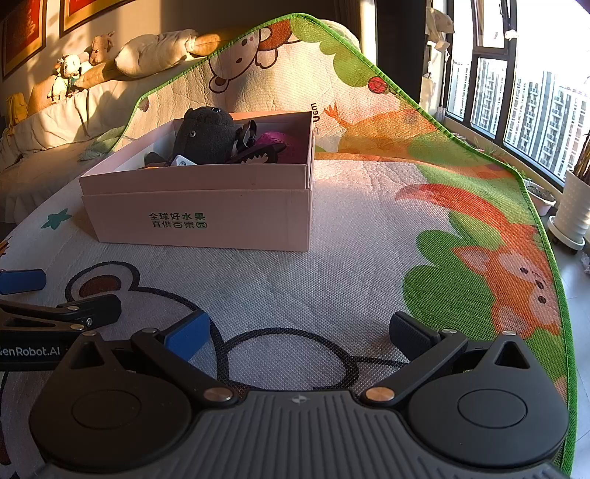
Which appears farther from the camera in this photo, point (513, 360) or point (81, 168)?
point (81, 168)

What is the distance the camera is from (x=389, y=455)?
37mm

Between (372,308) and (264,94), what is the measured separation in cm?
55.7

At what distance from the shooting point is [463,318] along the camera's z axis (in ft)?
0.51

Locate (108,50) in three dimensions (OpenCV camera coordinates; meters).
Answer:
(-1.096, -1.141, 0.971)

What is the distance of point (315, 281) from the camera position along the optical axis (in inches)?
7.22

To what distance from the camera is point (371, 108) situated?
1.686ft

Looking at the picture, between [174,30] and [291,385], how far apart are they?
1.62 metres

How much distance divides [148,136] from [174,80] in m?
0.54

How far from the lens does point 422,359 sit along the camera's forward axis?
7.0 cm

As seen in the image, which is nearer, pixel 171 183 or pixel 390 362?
pixel 390 362

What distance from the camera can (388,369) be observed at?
131mm

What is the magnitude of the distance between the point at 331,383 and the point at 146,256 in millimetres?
172

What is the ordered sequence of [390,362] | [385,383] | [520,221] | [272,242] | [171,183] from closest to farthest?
[385,383] < [390,362] < [171,183] < [272,242] < [520,221]

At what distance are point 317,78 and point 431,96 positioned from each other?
117.0 cm

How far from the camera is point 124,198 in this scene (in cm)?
18.2

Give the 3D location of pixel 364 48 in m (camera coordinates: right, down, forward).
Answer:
(0.210, -0.652, 0.705)

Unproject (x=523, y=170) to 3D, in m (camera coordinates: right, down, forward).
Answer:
(1.835, -0.642, 1.636)

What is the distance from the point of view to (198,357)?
0.444 ft

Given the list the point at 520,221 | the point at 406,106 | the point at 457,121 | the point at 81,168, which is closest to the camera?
the point at 520,221

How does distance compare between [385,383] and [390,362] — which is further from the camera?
[390,362]

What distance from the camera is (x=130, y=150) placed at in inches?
9.65

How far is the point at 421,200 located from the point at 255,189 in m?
0.19
